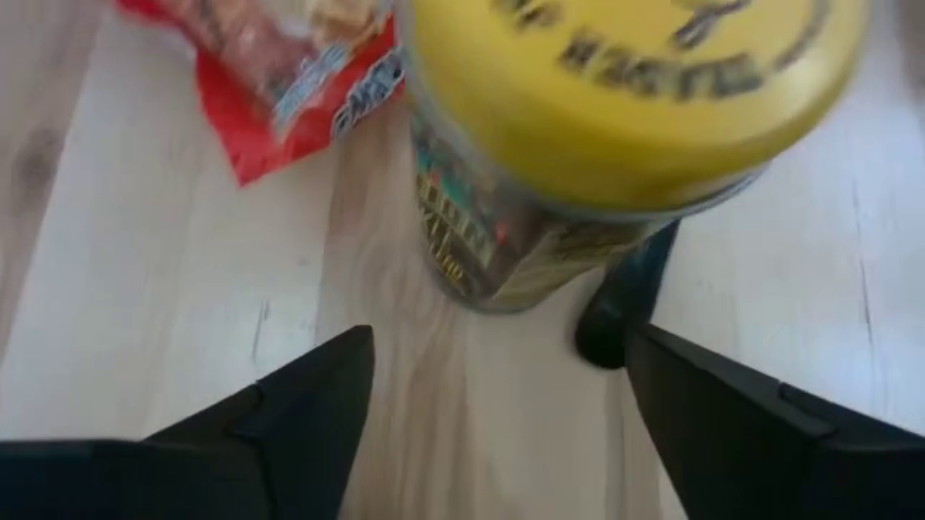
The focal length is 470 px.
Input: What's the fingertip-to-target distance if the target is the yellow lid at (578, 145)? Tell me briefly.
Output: The fingertips are 72 mm from the yellow lid at (578, 145).
